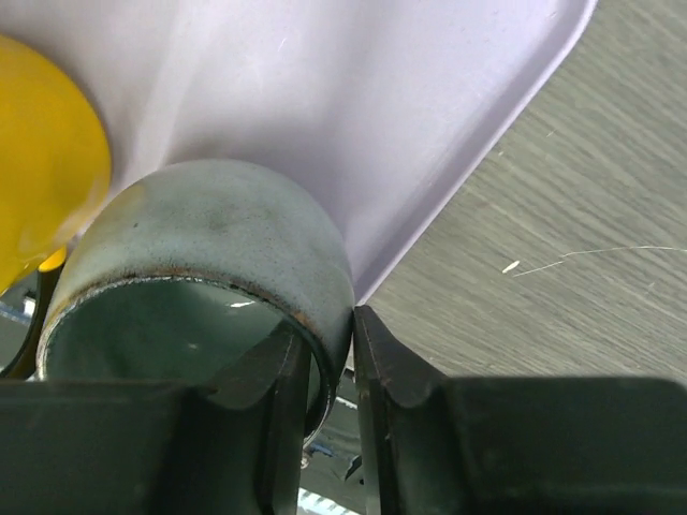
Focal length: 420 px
Q1. Tell me the distance from the viewpoint to the grey-green cup at [204, 231].
A1. about 0.106m

Q2. Tell me the distance from the viewpoint to pixel [383, 191].
A2. about 0.175m

Q3. Tell me the distance from the viewpoint to pixel [41, 372].
A3. about 0.116m

